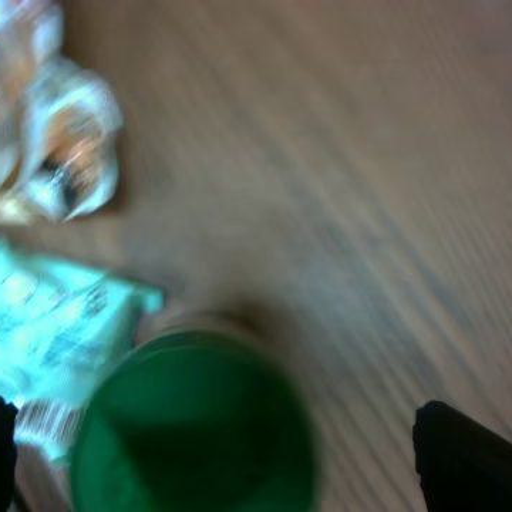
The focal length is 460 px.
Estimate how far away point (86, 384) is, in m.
0.176
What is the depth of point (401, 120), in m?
0.208
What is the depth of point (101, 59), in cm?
21.0
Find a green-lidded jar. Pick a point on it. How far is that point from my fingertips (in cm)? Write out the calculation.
Where the fingertips would meet: pixel (225, 423), depth ~ 9.5 cm
Green-lidded jar: pixel (196, 443), depth ~ 11.5 cm
Ahead = object depth - fingertip depth = 11.5 - 9.5 = 2.0 cm
Right of the fingertips ~ -0.7 cm
Down from the fingertips ~ 1.2 cm
Distance = sqrt(ahead**2 + right**2 + down**2) = sqrt(2.0**2 + (-0.7)**2 + 1.2**2) = 2.4 cm
